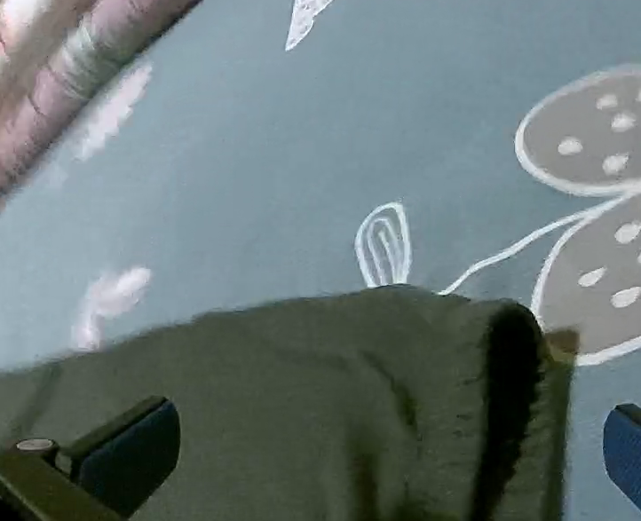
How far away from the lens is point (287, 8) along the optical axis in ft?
1.561

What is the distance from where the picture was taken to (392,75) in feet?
0.997

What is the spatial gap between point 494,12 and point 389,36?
0.240 ft

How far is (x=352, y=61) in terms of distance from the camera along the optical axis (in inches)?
13.55

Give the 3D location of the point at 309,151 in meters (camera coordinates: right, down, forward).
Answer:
(-0.006, -0.054, 0.327)

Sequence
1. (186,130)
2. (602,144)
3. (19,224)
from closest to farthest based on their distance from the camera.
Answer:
(602,144)
(186,130)
(19,224)

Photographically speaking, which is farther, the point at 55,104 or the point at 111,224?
the point at 55,104

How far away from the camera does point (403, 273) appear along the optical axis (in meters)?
0.229

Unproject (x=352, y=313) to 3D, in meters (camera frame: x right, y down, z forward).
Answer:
(0.011, 0.018, 0.226)

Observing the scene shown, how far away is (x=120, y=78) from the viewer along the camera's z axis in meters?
0.849

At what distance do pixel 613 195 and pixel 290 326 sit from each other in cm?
12.8

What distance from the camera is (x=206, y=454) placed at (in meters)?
0.252

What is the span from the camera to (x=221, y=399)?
262 millimetres

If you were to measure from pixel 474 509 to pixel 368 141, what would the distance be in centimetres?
18.0

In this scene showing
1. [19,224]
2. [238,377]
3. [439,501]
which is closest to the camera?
[439,501]

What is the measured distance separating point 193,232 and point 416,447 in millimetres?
239

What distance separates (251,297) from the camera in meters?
0.296

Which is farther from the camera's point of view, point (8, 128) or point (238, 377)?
point (8, 128)

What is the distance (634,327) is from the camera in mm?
152

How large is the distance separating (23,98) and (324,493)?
96.7cm

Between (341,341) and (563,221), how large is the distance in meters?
0.084

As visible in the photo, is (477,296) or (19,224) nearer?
(477,296)

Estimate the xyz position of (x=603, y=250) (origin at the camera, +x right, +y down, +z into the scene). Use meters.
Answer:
(0.078, -0.003, 0.171)
